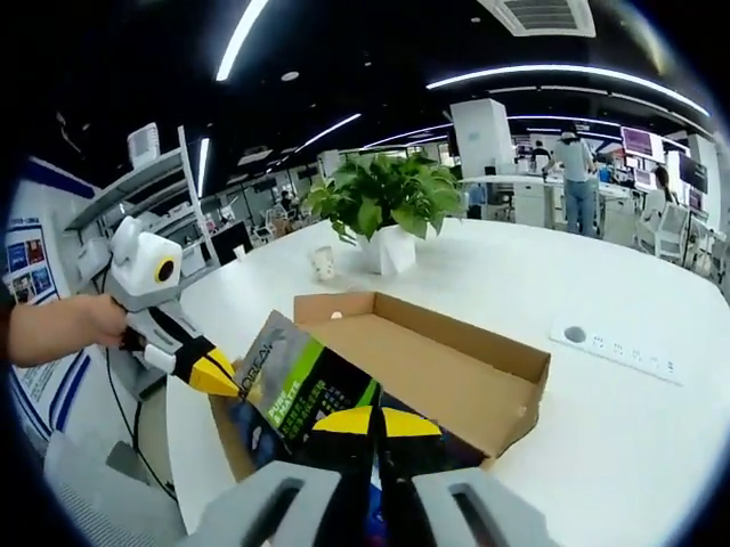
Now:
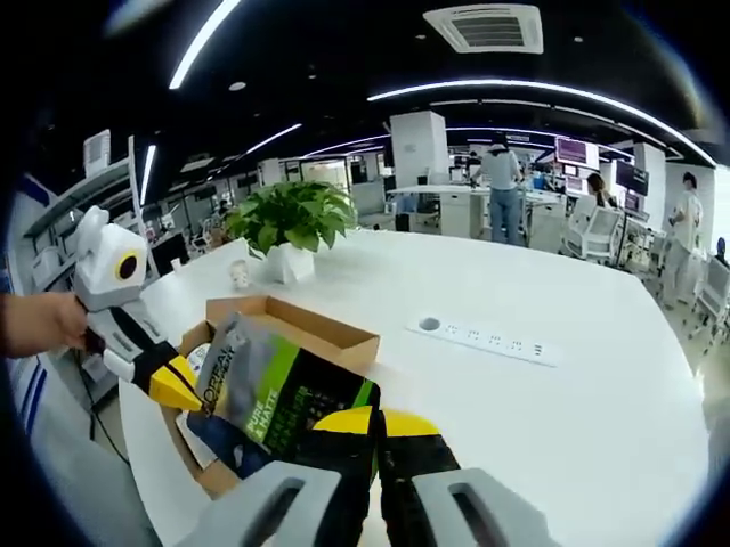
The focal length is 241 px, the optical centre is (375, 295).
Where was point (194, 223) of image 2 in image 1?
[255, 214]
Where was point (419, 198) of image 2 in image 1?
[487, 189]
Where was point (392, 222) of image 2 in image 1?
[465, 214]
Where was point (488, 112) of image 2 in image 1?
[547, 100]
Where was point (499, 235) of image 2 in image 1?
[574, 230]
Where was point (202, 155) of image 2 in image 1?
[259, 148]
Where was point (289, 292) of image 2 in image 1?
[393, 286]
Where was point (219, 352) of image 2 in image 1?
moved
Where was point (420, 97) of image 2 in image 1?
[478, 84]
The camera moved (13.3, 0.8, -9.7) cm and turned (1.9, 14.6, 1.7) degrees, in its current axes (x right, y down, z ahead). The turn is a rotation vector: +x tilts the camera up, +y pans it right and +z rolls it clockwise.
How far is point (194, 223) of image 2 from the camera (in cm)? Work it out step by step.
Match in image 1: (255, 214)
Lens distortion: too large to triangulate
Estimated depth ≈ 473.8 cm
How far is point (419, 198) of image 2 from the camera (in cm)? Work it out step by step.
Match in image 1: (487, 189)
Lens distortion: too large to triangulate
Estimated depth ≈ 405.7 cm
